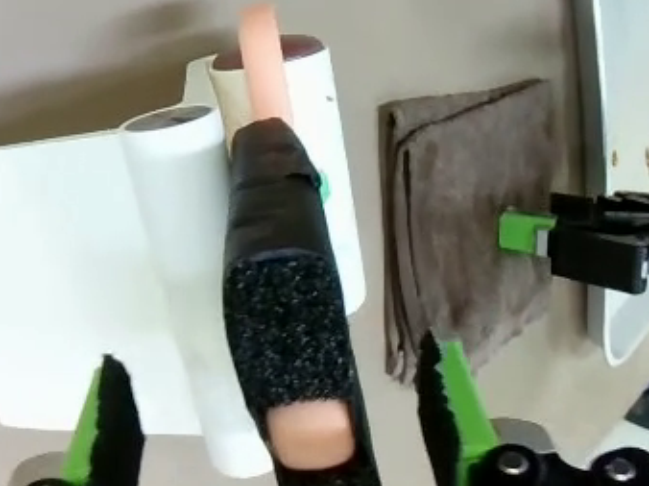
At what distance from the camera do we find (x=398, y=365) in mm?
387

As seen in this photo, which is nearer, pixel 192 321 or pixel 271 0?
pixel 192 321

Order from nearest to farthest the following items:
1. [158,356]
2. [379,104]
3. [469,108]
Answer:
[158,356]
[379,104]
[469,108]

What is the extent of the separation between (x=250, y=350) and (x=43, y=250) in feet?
0.35

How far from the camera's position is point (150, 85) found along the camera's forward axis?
0.824 feet

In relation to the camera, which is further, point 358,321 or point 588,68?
point 588,68

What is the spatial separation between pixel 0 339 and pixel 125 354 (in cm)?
4.9

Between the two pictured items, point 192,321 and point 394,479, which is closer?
point 192,321

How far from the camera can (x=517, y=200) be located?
1.447ft

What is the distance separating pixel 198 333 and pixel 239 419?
0.098 ft

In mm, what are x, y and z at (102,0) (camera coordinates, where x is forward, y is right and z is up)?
(230, -79, 87)

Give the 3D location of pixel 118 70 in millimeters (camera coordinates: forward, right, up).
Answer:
(240, -75, 63)

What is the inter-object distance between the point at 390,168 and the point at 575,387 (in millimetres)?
350

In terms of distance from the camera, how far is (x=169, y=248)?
170 mm

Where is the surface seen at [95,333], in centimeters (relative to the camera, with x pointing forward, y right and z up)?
(20.3, -7.0, -2.8)

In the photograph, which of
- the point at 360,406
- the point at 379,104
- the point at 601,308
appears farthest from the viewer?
the point at 601,308

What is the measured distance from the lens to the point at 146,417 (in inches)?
8.43

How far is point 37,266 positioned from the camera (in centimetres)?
19.7

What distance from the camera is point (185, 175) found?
6.36 inches

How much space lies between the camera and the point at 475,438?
113 mm

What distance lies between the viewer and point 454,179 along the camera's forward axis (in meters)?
0.38

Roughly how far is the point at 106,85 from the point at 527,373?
0.40 m

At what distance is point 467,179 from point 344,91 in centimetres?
10.8
